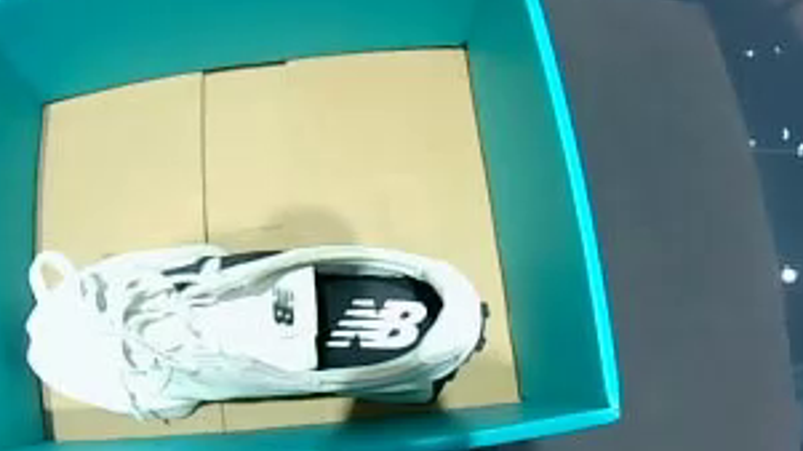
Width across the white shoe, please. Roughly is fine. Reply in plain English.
To grasp the white shoe, the gripper must open about 79 mm.
